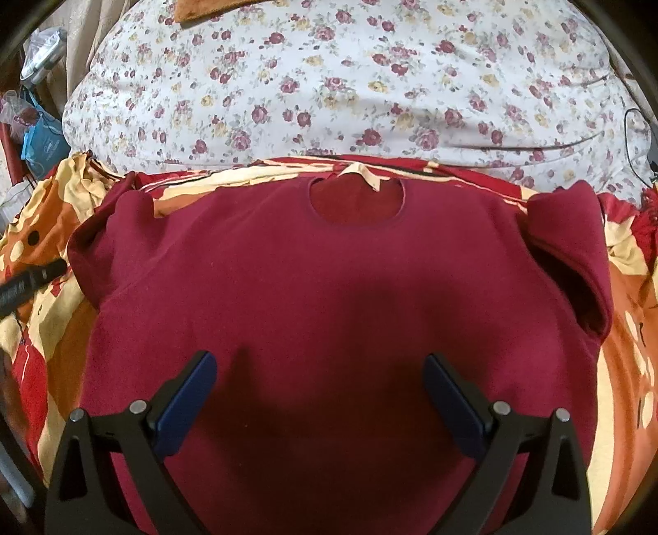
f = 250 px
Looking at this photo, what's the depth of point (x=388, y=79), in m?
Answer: 0.239 meters
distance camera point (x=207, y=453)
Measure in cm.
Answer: 9.5 centimeters
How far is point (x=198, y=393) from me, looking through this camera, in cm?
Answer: 9.1 centimeters
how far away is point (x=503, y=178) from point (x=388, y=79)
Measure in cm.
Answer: 20.7 centimeters
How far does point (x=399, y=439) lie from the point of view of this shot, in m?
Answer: 0.096 meters
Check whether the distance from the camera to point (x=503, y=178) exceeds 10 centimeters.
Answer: yes
